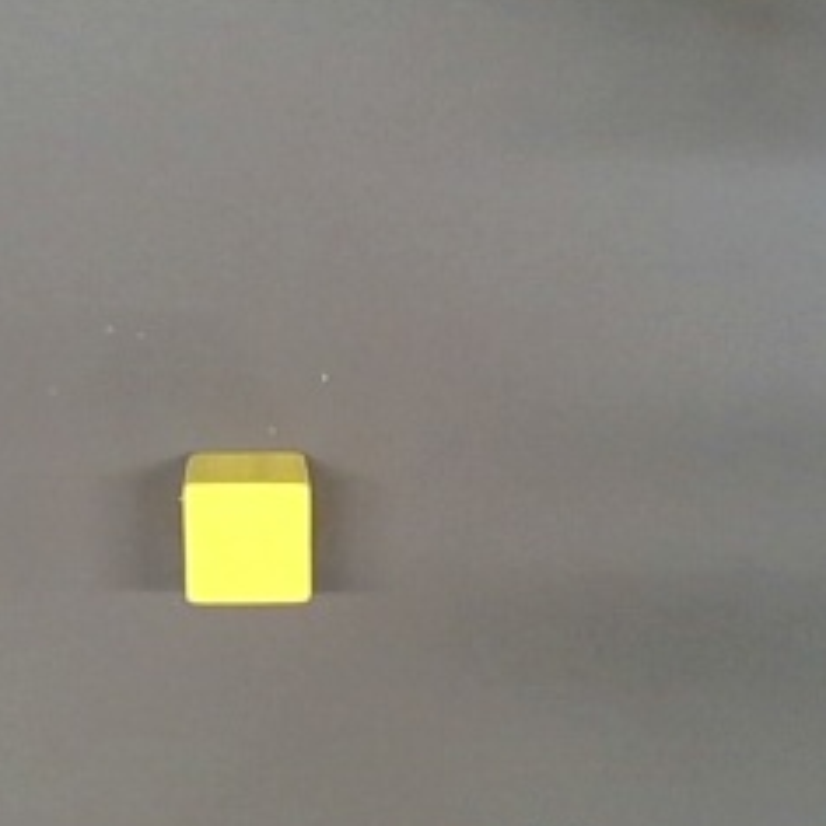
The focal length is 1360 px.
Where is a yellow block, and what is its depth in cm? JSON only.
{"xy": [246, 505], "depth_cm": 52.2}
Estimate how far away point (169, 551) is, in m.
0.580
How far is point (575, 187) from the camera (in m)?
0.547
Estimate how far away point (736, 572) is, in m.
0.578
